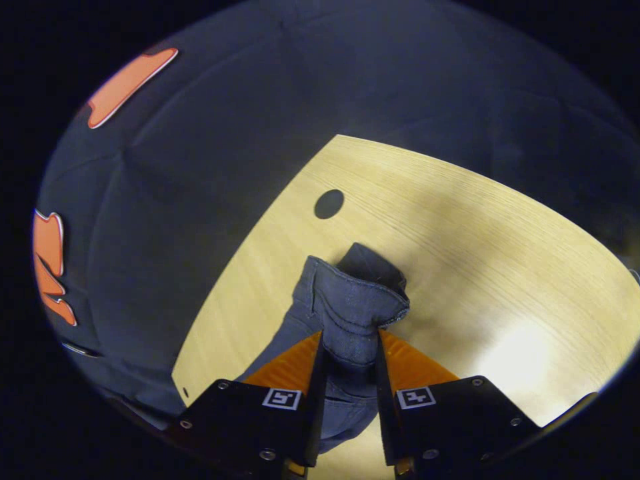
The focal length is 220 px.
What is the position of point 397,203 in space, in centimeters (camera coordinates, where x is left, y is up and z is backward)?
(-8.7, 4.7, -22.6)

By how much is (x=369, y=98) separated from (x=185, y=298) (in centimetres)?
64.0

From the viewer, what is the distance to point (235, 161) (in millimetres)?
317

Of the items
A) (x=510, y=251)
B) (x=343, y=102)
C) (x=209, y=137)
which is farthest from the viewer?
(x=343, y=102)

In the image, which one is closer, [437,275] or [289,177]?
[437,275]

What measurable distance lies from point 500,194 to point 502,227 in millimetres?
45

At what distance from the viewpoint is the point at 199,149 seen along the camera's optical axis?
0.266 metres

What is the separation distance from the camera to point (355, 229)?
244mm

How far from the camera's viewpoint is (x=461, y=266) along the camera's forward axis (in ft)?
0.507

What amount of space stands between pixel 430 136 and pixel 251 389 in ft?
1.886

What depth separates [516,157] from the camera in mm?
366

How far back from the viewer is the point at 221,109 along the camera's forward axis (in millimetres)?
240

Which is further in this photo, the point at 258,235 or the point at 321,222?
the point at 258,235

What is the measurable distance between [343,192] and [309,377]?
0.260 m

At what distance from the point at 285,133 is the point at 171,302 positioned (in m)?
0.488

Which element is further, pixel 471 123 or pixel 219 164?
pixel 471 123

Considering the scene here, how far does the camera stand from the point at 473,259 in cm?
14.9

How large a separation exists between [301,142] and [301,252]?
0.792ft

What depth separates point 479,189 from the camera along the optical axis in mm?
173

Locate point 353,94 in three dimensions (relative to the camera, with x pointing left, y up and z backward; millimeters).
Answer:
(-52, 322, -319)

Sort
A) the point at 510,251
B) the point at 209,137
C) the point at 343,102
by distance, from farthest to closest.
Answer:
1. the point at 343,102
2. the point at 209,137
3. the point at 510,251

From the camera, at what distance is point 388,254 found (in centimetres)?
20.3

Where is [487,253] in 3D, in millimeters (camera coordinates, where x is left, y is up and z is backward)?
(-144, -13, -143)
